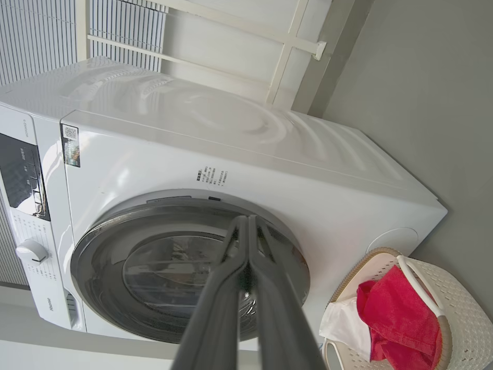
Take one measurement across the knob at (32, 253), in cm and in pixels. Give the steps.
True size ≈ 5.0 cm
Edge pixels: (22, 243), (40, 261)
Size in the image = √((40 − 22)² + (261 − 243)²) = 25 px
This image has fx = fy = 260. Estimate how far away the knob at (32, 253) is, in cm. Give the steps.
Distance = focal length × true size / size in the image = 260 × 5.0 / 25 = 52.0 cm
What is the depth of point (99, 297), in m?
0.562
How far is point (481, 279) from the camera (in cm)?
42.9
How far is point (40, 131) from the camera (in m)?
0.383
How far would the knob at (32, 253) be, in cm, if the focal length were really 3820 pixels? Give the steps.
Distance = focal length × true size / size in the image = 3820 × 5.0 / 25 = 764.0 cm
